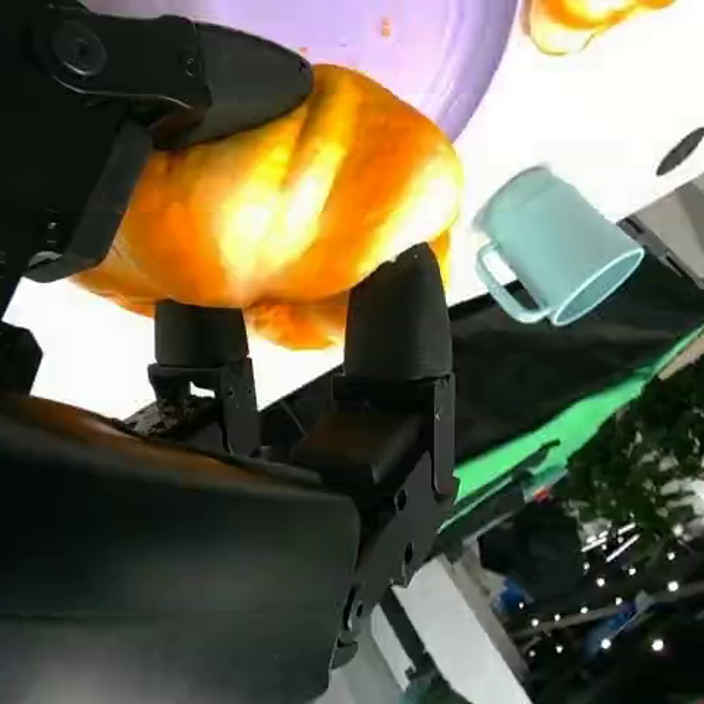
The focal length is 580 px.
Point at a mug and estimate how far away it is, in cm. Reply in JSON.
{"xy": [566, 253], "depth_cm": 38.0}
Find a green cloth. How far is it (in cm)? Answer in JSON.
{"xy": [475, 470], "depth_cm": 81.6}
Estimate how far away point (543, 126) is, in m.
0.368
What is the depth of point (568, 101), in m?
0.361
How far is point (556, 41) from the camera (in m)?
0.281
